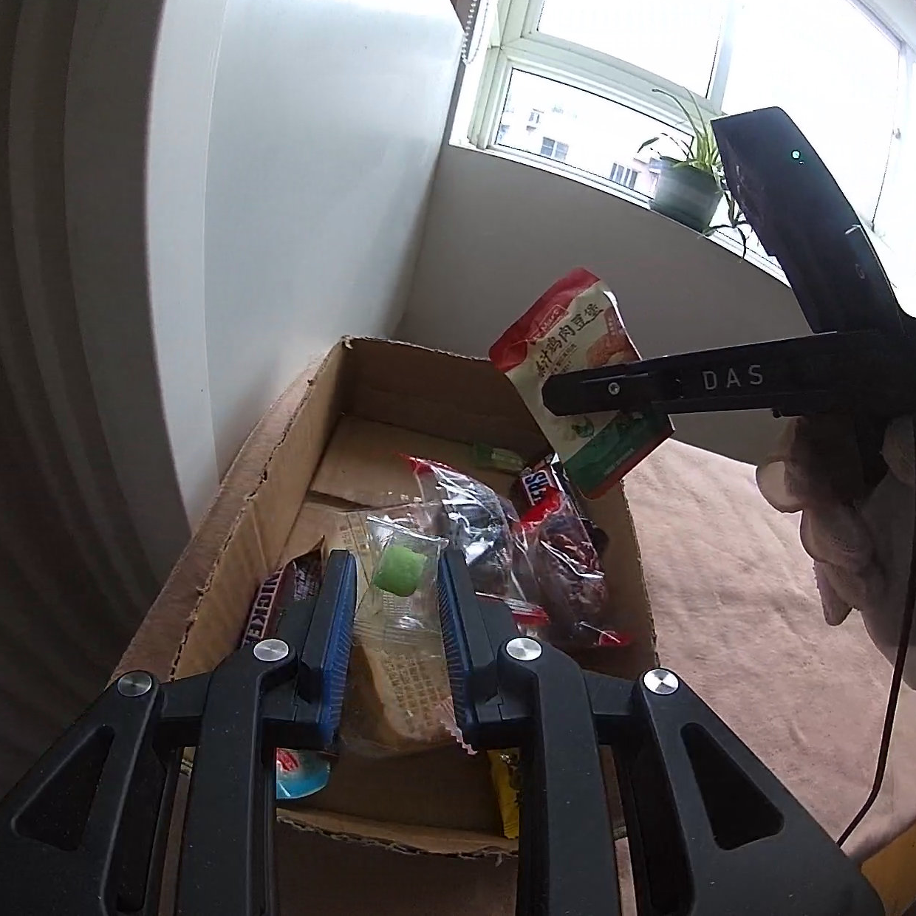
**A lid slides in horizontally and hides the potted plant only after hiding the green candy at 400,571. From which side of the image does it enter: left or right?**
Left

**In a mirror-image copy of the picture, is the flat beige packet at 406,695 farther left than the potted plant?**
No

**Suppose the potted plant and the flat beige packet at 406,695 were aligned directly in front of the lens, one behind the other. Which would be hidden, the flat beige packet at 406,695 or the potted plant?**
The potted plant

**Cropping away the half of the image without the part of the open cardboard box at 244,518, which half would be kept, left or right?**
Left

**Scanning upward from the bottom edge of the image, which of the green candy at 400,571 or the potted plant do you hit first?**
The green candy

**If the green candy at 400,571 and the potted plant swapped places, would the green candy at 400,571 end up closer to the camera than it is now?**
No

